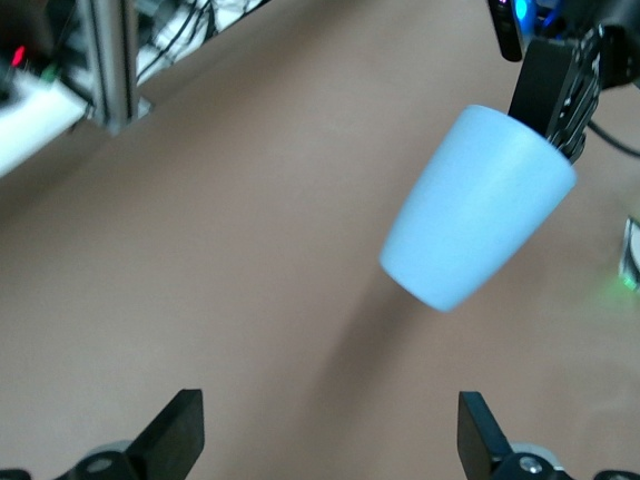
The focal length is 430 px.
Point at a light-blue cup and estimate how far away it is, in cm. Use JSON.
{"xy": [495, 179], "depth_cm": 23.9}
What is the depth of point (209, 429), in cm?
49.2
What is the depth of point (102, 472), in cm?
10.1
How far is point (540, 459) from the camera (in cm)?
10.4
